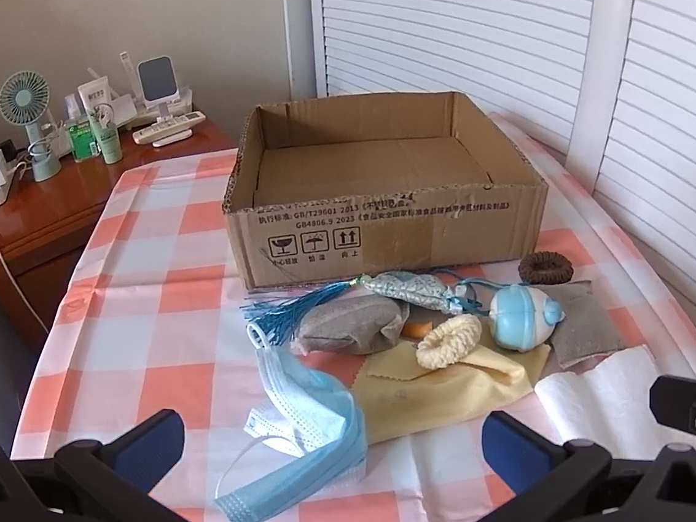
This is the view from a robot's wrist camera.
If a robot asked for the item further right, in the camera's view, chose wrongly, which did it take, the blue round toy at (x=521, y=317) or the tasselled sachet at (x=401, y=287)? the tasselled sachet
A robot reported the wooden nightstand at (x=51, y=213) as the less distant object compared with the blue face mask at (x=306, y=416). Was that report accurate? no
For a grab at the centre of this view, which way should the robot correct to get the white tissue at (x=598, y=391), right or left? right
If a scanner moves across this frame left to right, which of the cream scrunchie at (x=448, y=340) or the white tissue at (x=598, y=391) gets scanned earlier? the cream scrunchie
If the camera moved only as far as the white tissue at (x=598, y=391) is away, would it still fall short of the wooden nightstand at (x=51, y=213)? yes
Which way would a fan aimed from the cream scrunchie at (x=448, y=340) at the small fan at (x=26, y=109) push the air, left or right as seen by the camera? left
